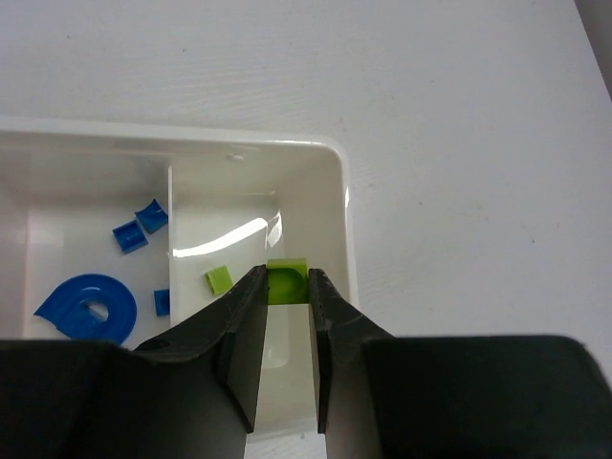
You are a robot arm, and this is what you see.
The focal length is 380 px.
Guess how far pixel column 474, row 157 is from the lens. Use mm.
341mm

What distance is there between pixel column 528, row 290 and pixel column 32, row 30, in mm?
436mm

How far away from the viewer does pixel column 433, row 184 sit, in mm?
323mm

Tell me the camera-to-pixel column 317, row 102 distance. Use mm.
302mm

